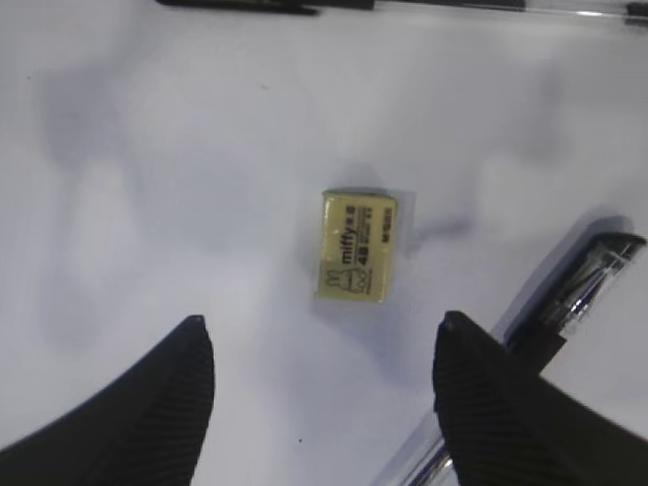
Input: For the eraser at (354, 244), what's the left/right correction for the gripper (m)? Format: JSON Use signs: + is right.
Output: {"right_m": 0.011}
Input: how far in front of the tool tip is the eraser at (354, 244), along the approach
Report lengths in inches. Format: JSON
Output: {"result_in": 1.2}
